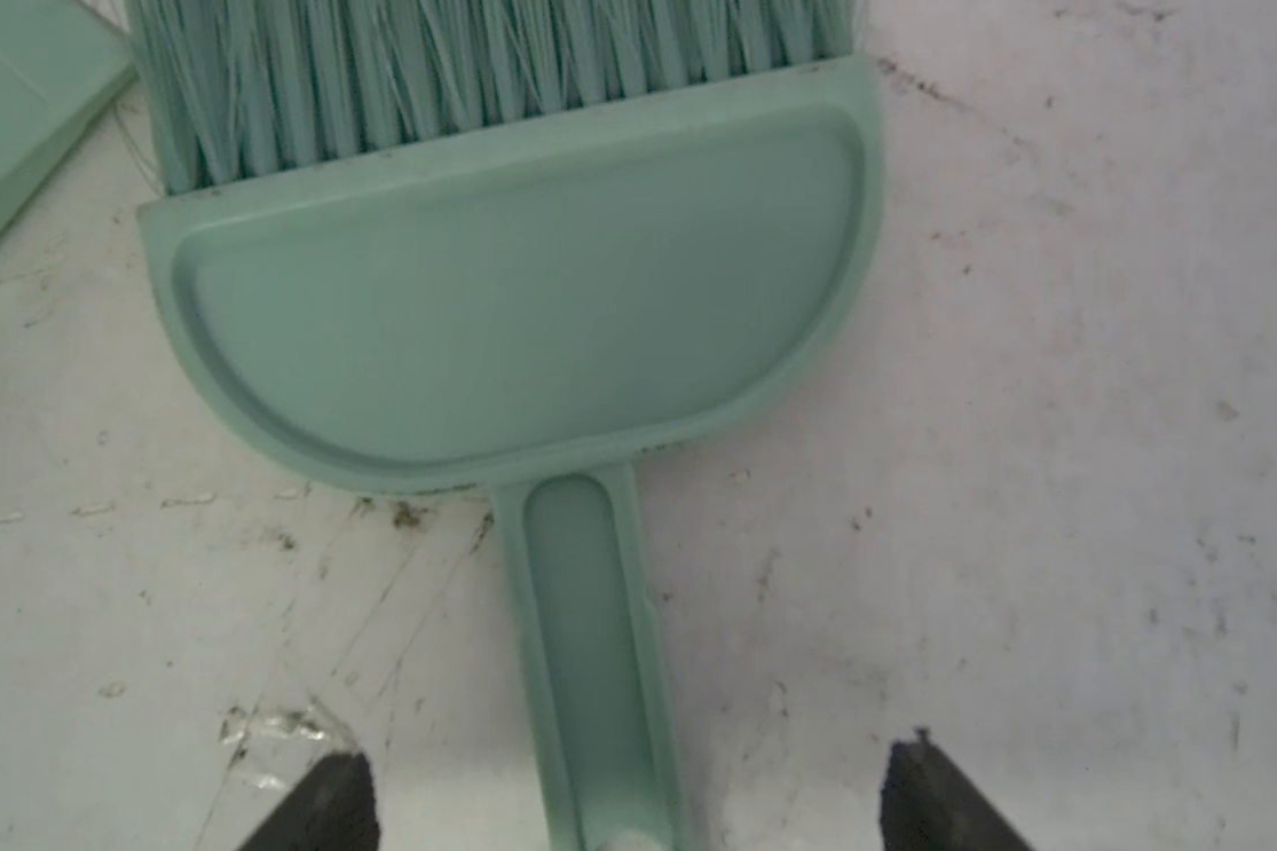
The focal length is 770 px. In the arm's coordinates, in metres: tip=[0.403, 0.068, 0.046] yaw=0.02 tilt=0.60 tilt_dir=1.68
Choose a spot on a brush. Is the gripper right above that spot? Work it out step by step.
Brush: at (510, 301)
Going straight down, the gripper lands at: (623, 708)
Error right in the picture ≈ -0.019 m
Error up in the picture ≈ 0.061 m
Picture right, in the arm's axes = (cos(yaw), sin(yaw)) = (cos(0.02), sin(0.02)) = (1.000, 0.020)
Picture up, in the arm's axes = (-sin(yaw), cos(yaw)) = (-0.020, 1.000)
Move = error right × picture right + error up × picture up = -0.019 × (1.000, 0.020) + 0.061 × (-0.020, 1.000) = (-0.020, 0.061) m
Target = tip + move = (0.403, 0.068) + (-0.020, 0.061) = (0.383, 0.129) m
Distance to move = √((-0.020)² + 0.061²) = 0.064 m
Lined up (within 0.02 m)? 0.064 ≥ 0.02, so no
